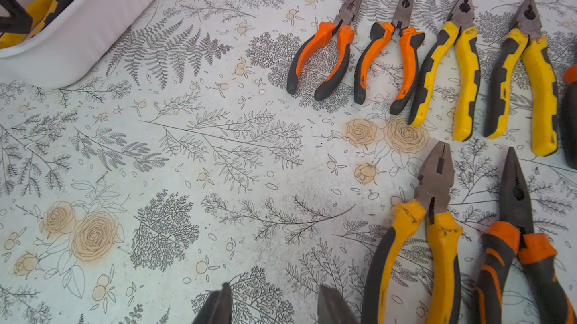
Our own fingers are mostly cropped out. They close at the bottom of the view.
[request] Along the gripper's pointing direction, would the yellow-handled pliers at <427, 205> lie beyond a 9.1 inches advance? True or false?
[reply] false
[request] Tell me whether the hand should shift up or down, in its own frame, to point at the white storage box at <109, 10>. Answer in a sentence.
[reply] In the gripper's own frame, the vertical direction toward the white storage box at <109, 10> is up.
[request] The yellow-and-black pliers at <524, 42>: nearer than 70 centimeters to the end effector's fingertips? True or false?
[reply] true
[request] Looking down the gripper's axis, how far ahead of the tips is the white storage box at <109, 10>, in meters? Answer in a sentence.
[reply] For the fingertips to be even with the white storage box at <109, 10>, the arm must advance 0.274 meters.
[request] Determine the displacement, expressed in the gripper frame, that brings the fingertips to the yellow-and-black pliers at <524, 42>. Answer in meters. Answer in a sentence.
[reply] The TCP reaches the yellow-and-black pliers at <524, 42> after a tool-frame translation of 0.246 meters right, 0.061 meters up and 0.221 meters forward.
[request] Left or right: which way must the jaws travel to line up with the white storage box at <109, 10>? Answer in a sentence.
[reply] Relative to the gripper, the white storage box at <109, 10> is on the left.
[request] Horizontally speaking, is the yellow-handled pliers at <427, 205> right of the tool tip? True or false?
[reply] true
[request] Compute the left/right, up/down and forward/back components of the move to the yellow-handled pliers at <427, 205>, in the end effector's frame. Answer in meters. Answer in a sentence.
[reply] Measured from the fingertips in the tool frame, the yellow-handled pliers at <427, 205> lies 0.119 meters right, 0.037 meters down and 0.106 meters forward.
